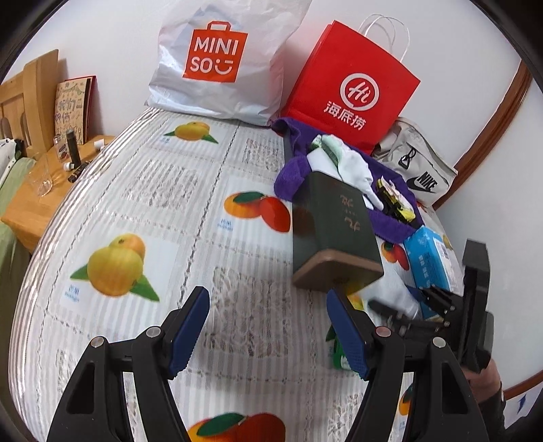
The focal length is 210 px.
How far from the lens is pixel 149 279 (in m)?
0.155

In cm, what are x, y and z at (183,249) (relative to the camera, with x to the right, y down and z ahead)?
(-7.9, 1.3, 18.3)

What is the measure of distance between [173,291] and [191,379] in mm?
75

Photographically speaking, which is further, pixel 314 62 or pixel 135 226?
pixel 314 62

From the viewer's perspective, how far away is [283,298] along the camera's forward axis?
196mm

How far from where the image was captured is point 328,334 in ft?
0.620

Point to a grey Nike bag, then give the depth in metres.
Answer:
(417,167), 0.430 metres

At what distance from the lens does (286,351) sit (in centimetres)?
16.5

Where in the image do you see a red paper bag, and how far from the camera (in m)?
[353, 85], 0.307 m

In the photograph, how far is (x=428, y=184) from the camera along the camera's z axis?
46.0 cm

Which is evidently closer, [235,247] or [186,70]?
[235,247]

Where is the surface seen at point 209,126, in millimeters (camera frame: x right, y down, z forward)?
(-100, -187, 311)

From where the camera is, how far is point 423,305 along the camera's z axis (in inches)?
10.38

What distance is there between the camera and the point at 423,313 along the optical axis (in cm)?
25.9

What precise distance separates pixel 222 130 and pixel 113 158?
0.184m

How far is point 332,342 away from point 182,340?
0.163 meters

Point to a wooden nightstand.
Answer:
(35, 210)

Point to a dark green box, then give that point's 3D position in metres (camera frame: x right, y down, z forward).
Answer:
[334, 231], at (0.060, -0.004, 0.182)

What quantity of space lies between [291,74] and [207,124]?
0.248m

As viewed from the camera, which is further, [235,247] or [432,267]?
[432,267]

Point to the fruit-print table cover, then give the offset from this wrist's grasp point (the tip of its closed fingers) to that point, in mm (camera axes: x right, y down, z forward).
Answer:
(135, 203), offset (-141, -69, 57)

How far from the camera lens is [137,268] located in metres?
0.156

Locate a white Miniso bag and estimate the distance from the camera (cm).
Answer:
(221, 64), 22.6 cm
